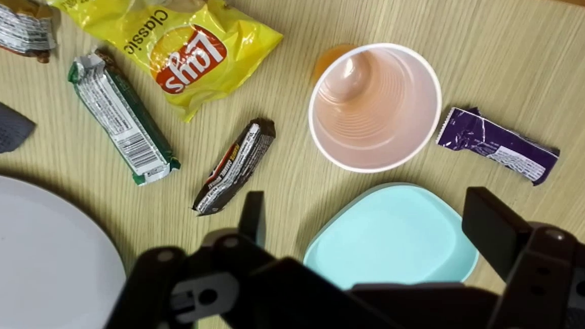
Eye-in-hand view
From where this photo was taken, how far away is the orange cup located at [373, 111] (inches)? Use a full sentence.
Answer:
The camera is separated from the orange cup located at [373, 111] by 13.1 in.
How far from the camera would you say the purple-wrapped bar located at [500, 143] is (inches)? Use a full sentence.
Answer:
The purple-wrapped bar located at [500, 143] lies at roughly 14.6 in from the camera.
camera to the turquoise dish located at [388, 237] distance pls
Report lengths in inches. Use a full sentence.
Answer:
The estimated depth of the turquoise dish located at [388, 237] from the camera is 17.4 in.
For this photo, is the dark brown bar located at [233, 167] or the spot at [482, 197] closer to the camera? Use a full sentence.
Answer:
The nearer to the camera, of the dark brown bar located at [233, 167] and the spot at [482, 197], is the spot at [482, 197].
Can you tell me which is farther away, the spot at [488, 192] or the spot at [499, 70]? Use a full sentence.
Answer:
Between the spot at [499, 70] and the spot at [488, 192], the one that lies farther from the camera is the spot at [499, 70].
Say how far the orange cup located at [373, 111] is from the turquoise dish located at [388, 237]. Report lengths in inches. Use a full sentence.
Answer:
The estimated distance from the turquoise dish located at [388, 237] to the orange cup located at [373, 111] is 7.1 in.
